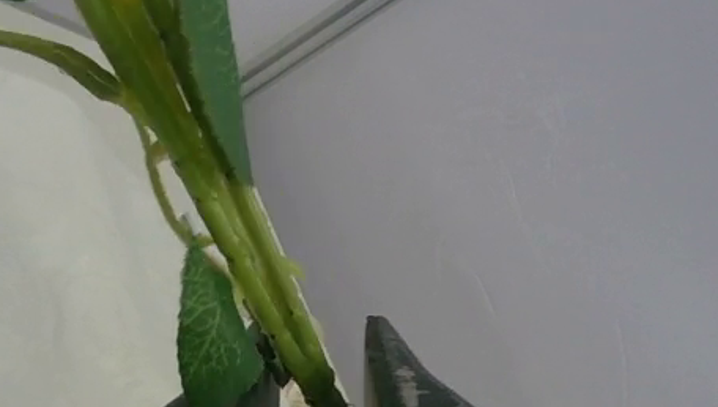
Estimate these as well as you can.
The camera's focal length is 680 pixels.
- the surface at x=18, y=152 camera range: 43.1 centimeters.
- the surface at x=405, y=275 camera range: 77.0 centimeters.
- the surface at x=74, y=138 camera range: 47.2 centimeters.
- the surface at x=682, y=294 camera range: 66.5 centimeters.
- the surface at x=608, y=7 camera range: 70.7 centimeters.
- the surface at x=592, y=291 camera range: 69.5 centimeters.
